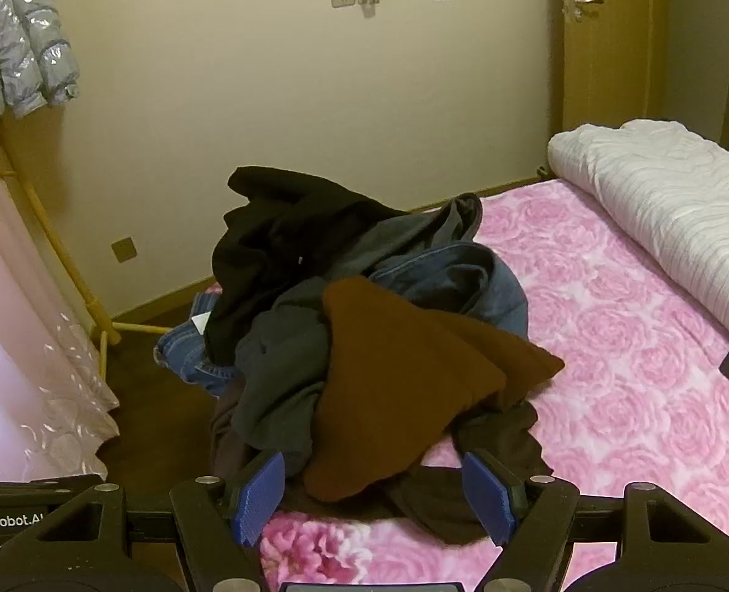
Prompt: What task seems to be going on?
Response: A robot seems to be sorting or picking up clothes from a pile on a bed.

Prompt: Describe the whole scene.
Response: A messy pile of clothes in black, grey, brown and blue denim lies at the edge of a bed with a pink floral cover, and rolled-up white bedding rests on the right. On the left are a pale pink curtain-like fabric, a wooden stand and a shiny silver padded garment, with a plain wall and a wooden door behind. Black grippers with blue pads reach in from the bottom of the view.

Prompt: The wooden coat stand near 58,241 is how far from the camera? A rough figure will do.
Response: 87 centimeters

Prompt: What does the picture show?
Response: It shows a heap of dark, brown and denim clothes on a bed with a pink rose-patterned cover, with two gripper ends in front.

